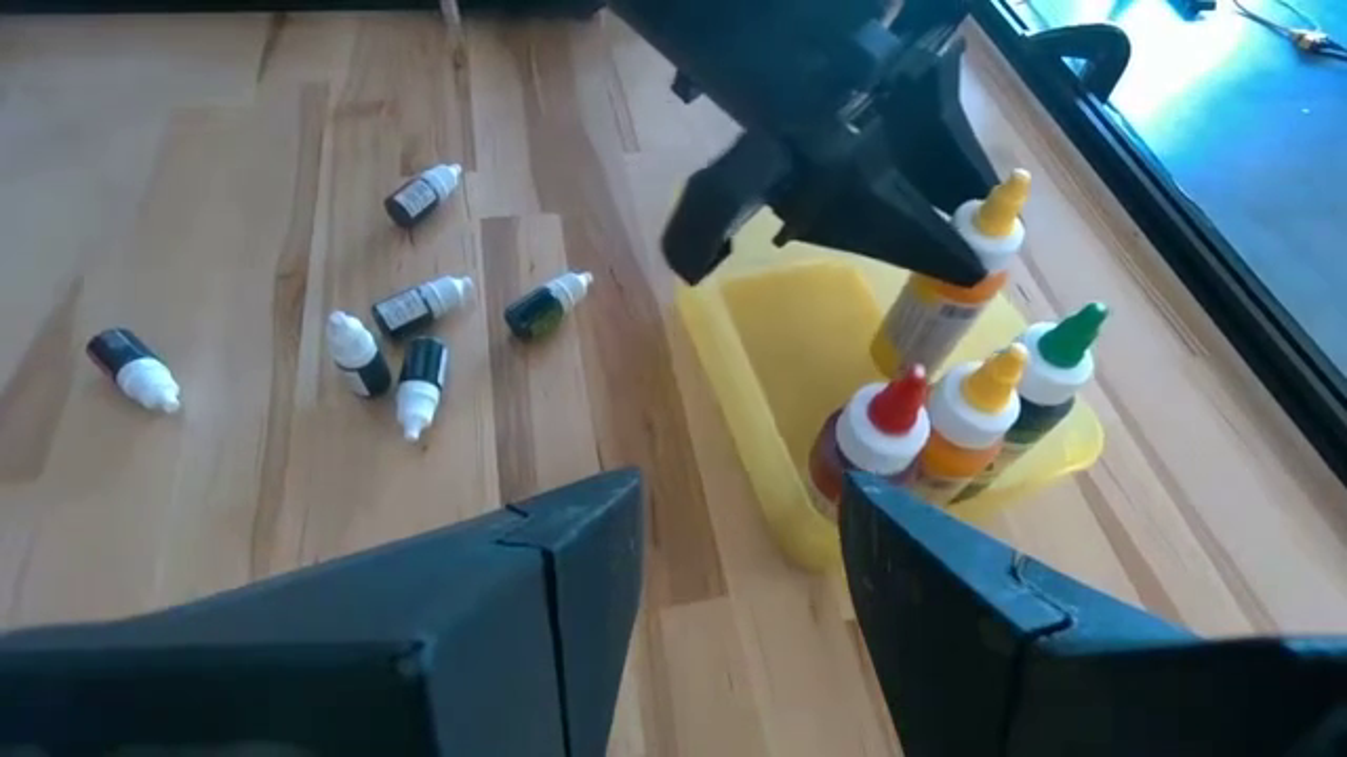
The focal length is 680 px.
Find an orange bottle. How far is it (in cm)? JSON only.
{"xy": [975, 398], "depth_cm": 22.4}
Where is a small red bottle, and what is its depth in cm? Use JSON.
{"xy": [876, 432], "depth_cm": 22.4}
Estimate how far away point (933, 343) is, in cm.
29.7
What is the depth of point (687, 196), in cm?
22.2
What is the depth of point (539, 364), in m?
0.332
